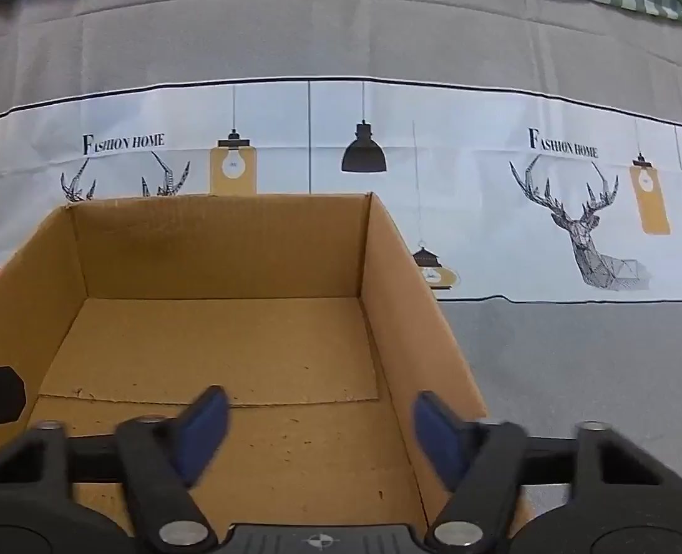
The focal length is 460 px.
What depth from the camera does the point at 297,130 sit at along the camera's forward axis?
571 mm

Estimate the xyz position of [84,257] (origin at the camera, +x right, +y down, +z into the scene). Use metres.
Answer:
(-0.233, -0.019, 0.381)

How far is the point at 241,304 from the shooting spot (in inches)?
16.35

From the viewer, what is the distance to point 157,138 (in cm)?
55.4

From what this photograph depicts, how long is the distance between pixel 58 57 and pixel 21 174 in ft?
0.572

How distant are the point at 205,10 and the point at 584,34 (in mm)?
558

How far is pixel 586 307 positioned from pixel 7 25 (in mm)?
858

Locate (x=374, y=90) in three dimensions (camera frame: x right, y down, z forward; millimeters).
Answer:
(45, -240, 568)

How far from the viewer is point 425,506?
0.237 meters

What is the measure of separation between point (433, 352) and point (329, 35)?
474mm

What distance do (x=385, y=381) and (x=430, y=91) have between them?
407 mm

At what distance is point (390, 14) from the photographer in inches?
21.70

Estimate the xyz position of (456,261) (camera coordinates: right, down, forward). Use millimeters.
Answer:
(139, -20, 553)

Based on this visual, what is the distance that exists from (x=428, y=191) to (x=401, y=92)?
135mm

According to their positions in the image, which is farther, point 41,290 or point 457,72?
point 457,72

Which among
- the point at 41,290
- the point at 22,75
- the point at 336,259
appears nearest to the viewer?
the point at 41,290

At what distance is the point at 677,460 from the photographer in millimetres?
285

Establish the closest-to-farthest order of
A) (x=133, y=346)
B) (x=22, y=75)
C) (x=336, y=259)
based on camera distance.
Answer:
1. (x=133, y=346)
2. (x=336, y=259)
3. (x=22, y=75)

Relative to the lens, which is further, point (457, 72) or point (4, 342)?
point (457, 72)

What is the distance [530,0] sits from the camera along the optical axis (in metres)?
0.566

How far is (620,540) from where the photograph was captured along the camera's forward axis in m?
0.049

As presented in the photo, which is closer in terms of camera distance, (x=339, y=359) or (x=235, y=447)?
(x=235, y=447)

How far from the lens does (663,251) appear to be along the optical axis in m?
0.567
